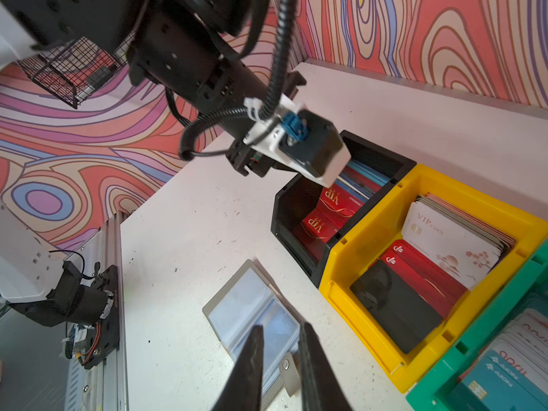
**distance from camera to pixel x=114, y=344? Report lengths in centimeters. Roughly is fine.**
43 centimeters

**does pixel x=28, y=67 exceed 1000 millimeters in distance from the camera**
no

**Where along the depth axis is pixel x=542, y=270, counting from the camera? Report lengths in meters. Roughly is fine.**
0.17 meters

